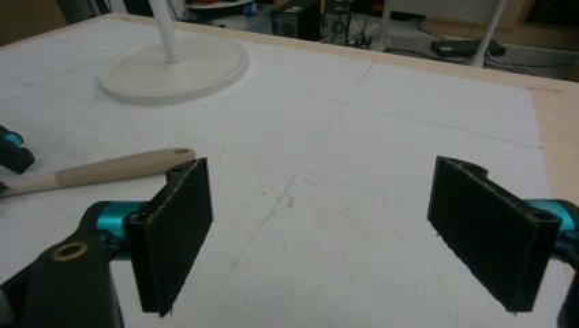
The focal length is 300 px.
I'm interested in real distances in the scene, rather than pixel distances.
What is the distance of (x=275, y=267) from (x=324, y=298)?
1.48 inches

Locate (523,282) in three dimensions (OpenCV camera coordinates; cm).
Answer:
(5.2, 2.6, 6.5)

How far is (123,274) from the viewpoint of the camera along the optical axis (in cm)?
19.8

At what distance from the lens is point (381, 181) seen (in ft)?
0.835

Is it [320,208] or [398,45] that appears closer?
[320,208]

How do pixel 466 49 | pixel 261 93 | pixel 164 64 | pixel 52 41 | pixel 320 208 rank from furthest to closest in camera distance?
pixel 466 49
pixel 52 41
pixel 164 64
pixel 261 93
pixel 320 208

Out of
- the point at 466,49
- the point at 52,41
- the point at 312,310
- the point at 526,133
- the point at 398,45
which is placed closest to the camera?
the point at 312,310

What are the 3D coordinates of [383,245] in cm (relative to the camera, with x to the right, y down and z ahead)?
(6.6, 5.7, 20.8)

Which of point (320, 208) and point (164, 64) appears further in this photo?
point (164, 64)

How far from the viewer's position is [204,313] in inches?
6.97

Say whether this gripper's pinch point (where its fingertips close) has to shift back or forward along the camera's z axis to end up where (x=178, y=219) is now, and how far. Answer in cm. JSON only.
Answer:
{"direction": "back", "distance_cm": 3.5}

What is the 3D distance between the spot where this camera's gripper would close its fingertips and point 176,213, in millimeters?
53

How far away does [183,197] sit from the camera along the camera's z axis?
81mm

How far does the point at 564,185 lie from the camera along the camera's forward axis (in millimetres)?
247

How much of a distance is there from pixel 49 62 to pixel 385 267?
1.884 feet

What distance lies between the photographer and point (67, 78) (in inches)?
16.72

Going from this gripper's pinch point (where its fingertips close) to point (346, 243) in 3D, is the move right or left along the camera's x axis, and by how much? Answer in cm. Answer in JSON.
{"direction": "right", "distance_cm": 3.1}

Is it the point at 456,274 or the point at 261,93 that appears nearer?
the point at 456,274

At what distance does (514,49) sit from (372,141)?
2343mm

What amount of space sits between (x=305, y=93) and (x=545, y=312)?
11.54 inches

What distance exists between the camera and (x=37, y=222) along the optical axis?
232mm

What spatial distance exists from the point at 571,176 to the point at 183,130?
365 millimetres

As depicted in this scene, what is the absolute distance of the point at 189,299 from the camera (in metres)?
0.184

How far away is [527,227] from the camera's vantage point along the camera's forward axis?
62 millimetres

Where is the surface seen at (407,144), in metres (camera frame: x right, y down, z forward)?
(0.116, -0.019, 0.290)

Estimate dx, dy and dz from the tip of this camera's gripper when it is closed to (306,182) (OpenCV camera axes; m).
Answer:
(0.006, 0.010, 0.143)

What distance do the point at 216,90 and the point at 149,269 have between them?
338 millimetres
